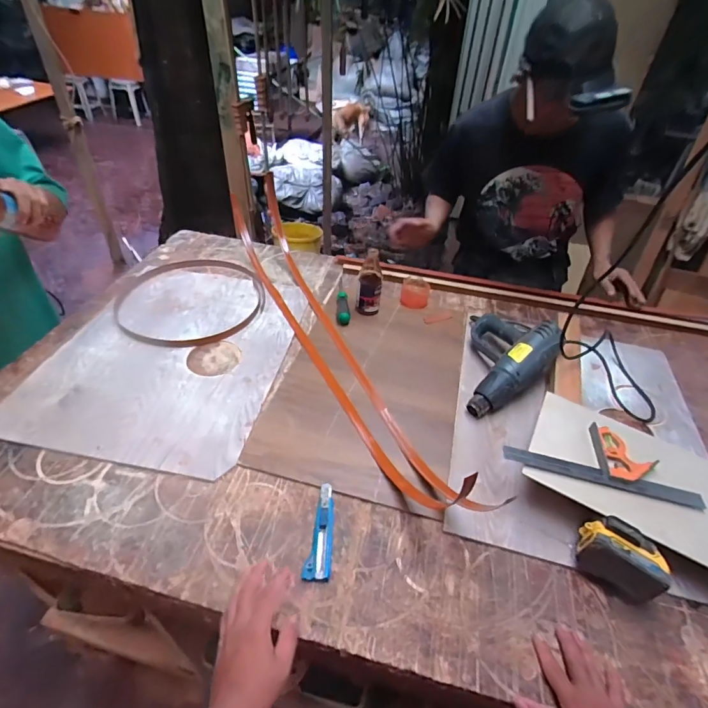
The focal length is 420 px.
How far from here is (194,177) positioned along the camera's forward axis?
2.327 m

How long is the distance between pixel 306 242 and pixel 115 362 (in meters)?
1.797

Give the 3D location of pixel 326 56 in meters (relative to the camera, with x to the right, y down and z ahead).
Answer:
(-0.116, -1.277, 1.793)

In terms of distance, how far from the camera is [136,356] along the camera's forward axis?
920 mm

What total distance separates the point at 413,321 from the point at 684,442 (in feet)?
1.981

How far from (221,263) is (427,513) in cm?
91.0

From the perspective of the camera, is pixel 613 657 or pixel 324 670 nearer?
pixel 613 657

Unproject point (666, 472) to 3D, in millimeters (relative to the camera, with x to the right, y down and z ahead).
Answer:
(504, 191, 672)

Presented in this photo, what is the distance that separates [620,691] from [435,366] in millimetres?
592

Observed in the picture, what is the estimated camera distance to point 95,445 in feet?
2.452

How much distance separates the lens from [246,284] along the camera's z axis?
1142 mm

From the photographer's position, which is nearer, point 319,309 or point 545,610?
point 545,610

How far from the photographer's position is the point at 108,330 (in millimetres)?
975

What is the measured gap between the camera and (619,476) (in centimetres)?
65.2

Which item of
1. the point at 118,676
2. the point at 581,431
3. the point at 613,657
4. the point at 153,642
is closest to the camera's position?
the point at 613,657

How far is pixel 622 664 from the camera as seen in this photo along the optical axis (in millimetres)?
552

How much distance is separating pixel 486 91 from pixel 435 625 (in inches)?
71.95

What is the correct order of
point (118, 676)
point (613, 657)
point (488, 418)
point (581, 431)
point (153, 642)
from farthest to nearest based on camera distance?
point (118, 676) → point (153, 642) → point (488, 418) → point (581, 431) → point (613, 657)

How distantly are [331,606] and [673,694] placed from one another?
0.448 m

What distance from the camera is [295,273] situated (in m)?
1.180

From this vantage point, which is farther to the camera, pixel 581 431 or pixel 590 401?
pixel 590 401

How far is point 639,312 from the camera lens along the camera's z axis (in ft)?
3.628

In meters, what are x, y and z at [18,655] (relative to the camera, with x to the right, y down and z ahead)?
(-0.965, 0.868, 1.203)
